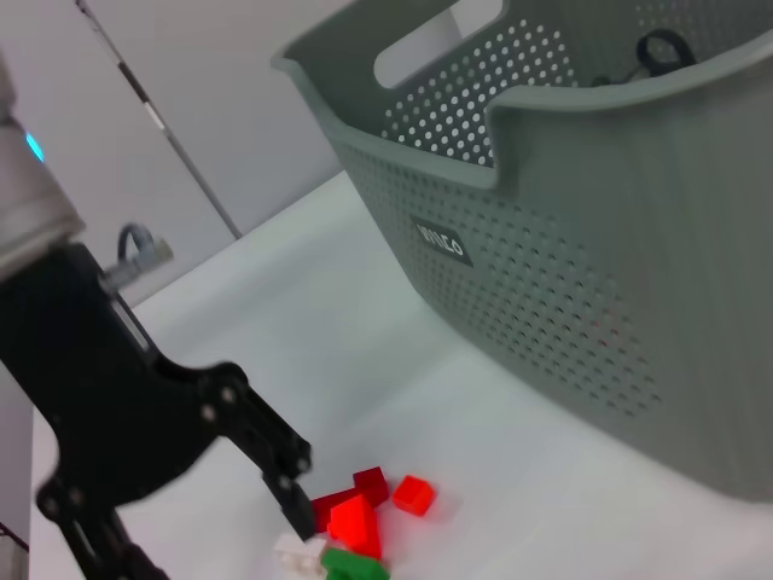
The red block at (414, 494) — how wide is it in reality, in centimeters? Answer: Around 1.9 centimeters across.
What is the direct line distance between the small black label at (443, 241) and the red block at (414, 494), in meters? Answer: It comes to 0.129 meters.
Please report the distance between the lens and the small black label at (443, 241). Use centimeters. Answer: It's about 36.2 centimeters away.
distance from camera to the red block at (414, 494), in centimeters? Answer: I'd estimate 37.0 centimeters.
